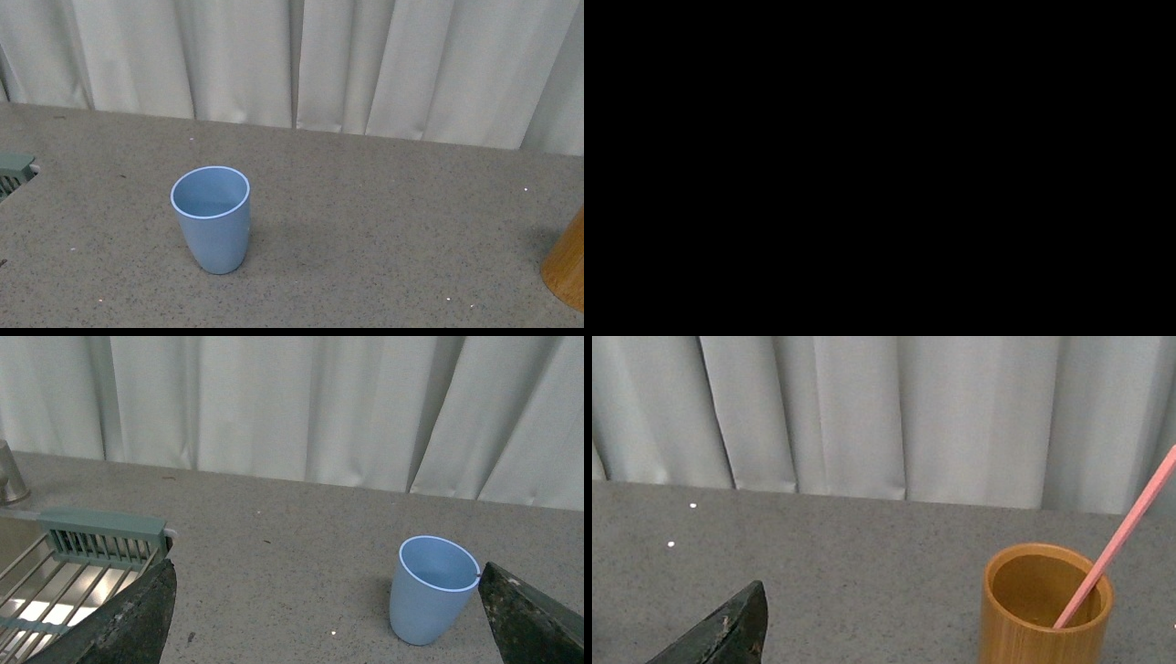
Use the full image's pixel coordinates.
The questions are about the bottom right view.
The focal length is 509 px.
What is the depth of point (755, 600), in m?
0.094
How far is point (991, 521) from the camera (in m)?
0.597
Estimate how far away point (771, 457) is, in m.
0.628
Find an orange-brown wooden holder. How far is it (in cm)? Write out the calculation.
Pixel: (1039, 648)
Edge pixels: (980, 644), (1098, 654)
Size in the image = √((1098 - 980)² + (654 - 644)²) = 118 px
True size ≈ 7.5 cm
Depth = focal length · true size / size in the image = 509 · 7.5 / 118 = 32.4 cm
